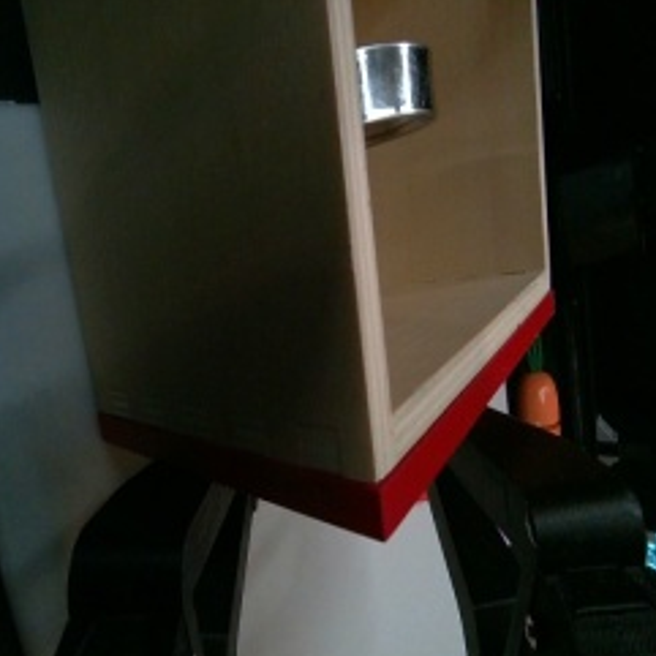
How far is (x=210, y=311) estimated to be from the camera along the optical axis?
0.243ft

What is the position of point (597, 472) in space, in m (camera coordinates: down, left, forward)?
(0.020, -0.050, 0.078)

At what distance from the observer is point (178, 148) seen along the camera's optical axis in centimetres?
7.1

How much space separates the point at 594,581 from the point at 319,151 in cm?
6.9

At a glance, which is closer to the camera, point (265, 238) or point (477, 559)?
point (265, 238)

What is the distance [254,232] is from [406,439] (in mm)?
34

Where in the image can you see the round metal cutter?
(398, 80)

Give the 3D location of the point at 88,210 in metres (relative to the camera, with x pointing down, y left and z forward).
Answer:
(-0.019, 0.052, 0.091)

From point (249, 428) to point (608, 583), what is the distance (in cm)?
6.3

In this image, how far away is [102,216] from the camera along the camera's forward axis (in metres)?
0.088

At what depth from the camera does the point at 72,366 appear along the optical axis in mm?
101

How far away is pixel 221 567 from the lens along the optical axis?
0.352 feet

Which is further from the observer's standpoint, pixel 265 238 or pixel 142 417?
pixel 142 417

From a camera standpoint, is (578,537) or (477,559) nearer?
(578,537)

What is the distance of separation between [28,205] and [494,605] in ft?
0.421

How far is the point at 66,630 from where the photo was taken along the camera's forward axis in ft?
0.226

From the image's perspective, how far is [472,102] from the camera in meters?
0.124

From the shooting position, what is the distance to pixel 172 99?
0.230 feet
